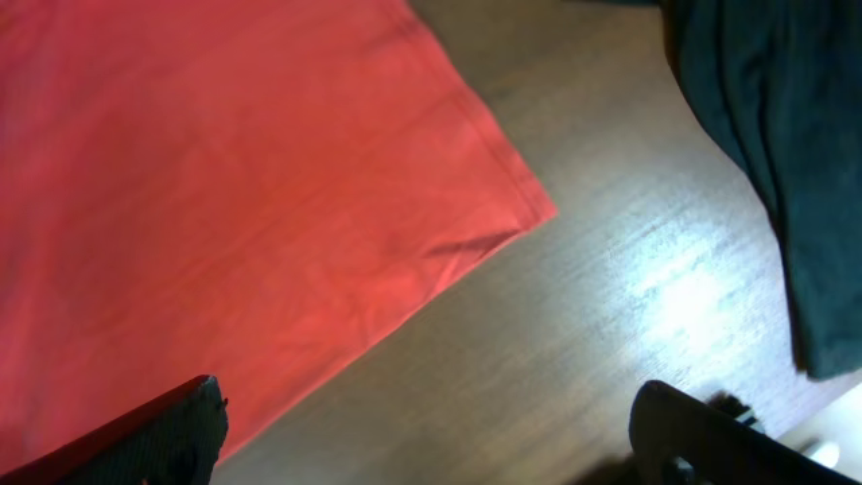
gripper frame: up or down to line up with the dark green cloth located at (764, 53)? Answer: up
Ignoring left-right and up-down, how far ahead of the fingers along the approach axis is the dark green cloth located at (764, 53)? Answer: 0.276 metres
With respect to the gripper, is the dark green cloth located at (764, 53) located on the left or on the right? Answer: right
